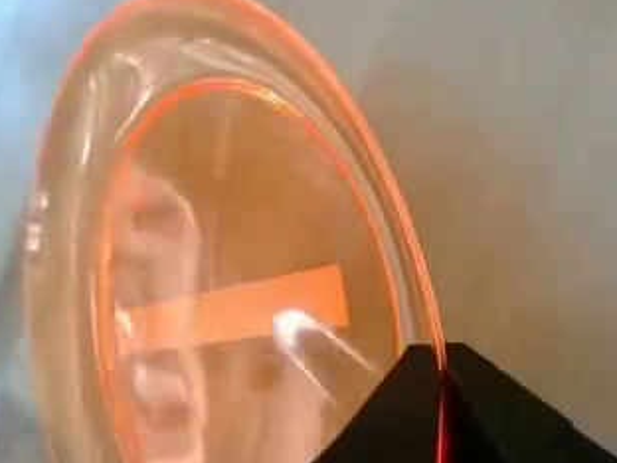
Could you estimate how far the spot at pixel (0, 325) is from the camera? 0.241 m
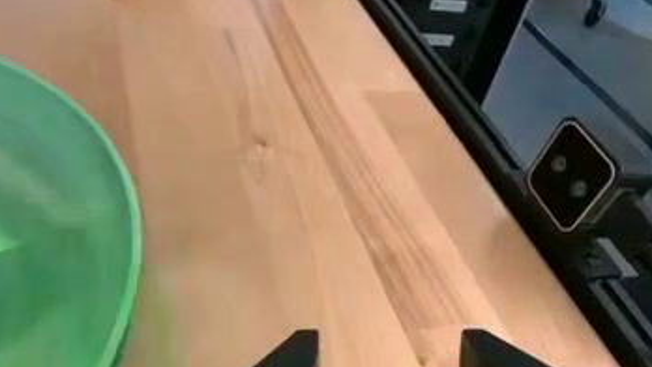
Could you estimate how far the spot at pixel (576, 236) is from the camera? 0.300 m
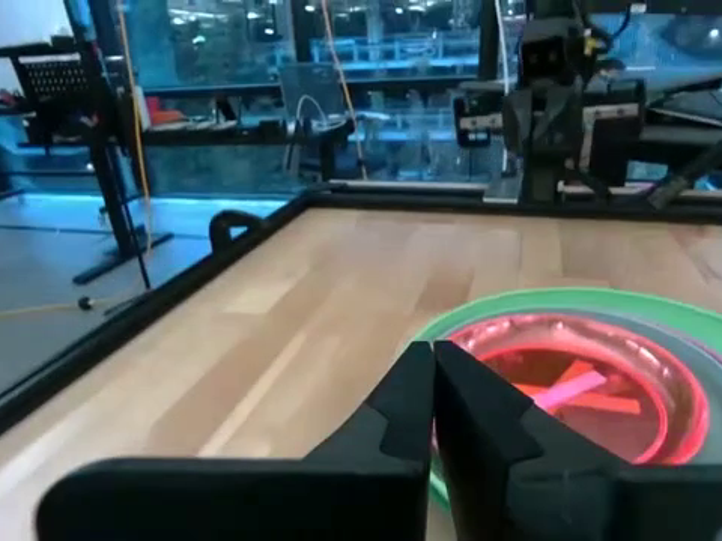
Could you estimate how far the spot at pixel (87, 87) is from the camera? 2.104 m
